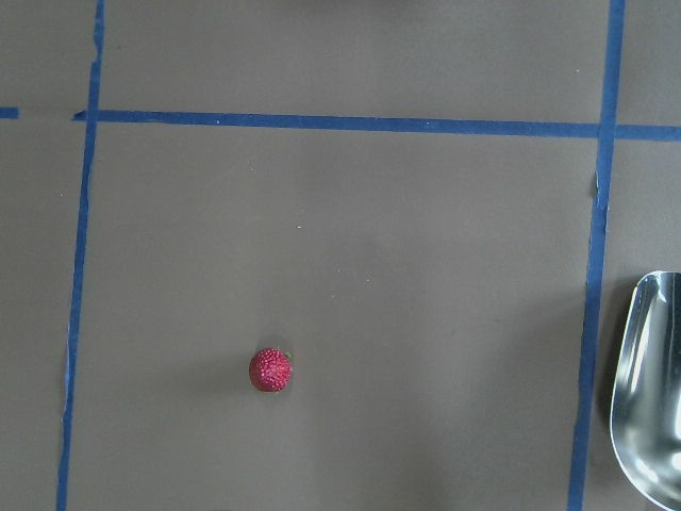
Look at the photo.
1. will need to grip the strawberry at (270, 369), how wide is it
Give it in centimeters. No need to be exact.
3 centimeters
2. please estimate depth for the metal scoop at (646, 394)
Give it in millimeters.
325 millimeters
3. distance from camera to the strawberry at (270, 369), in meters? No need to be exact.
0.35 meters
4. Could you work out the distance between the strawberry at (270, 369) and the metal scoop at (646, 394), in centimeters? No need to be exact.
25 centimeters
